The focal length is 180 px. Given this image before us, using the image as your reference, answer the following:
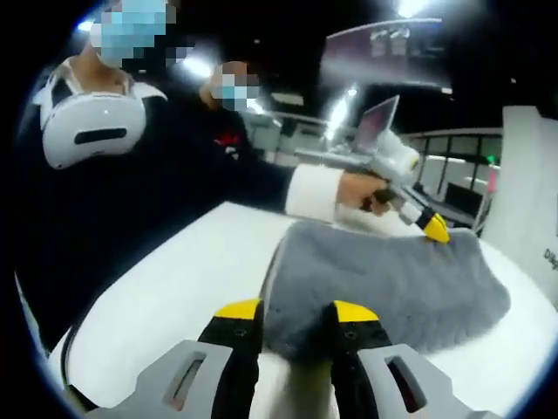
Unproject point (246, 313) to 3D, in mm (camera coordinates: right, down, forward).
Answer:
(-24, 53, 89)

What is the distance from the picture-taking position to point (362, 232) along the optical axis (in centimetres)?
32.6

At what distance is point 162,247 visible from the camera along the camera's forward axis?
0.552 feet

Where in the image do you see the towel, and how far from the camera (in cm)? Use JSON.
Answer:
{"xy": [384, 275], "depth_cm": 14.9}

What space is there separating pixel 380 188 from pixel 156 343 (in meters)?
0.320

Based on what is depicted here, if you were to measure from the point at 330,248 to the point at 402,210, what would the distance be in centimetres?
15.2

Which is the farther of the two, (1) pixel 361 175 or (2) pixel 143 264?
(1) pixel 361 175

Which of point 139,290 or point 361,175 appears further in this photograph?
point 361,175

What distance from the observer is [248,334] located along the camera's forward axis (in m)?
0.070

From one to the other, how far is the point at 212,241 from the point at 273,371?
6.41 inches

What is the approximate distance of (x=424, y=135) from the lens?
11.903 ft

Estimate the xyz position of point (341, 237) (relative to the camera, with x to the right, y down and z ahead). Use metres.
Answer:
(0.052, 0.022, 0.187)

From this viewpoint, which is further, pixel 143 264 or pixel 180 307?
pixel 143 264

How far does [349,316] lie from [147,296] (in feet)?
0.487

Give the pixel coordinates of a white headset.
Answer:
(91, 131)

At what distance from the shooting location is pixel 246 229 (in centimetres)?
25.4

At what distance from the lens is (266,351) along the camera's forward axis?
3.62 inches

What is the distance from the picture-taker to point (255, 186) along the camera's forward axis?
0.333m

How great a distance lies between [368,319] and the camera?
0.082 metres
